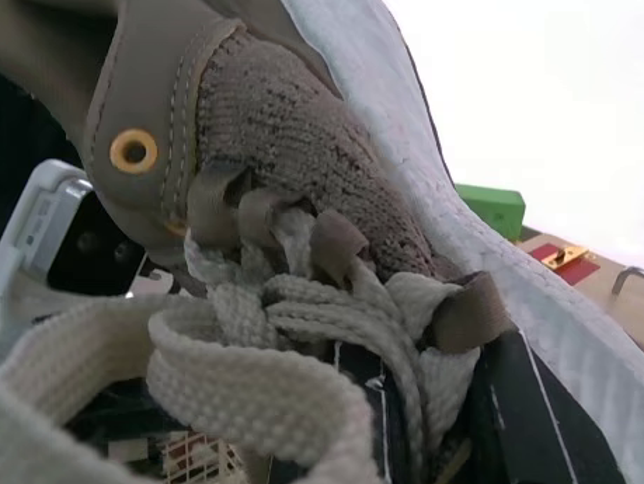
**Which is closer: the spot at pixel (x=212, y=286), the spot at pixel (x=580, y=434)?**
The spot at pixel (x=580, y=434)

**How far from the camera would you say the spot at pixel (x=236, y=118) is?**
~9.4 centimetres

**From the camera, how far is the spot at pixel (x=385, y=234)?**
~8.2 centimetres

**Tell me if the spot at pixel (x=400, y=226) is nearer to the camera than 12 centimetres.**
Yes

